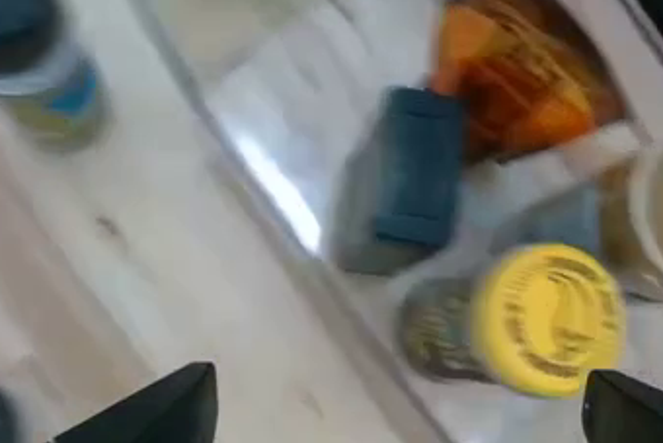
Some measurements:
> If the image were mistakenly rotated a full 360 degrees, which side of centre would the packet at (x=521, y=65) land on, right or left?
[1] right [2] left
1
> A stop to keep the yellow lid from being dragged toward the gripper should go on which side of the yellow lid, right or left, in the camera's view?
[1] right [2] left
2
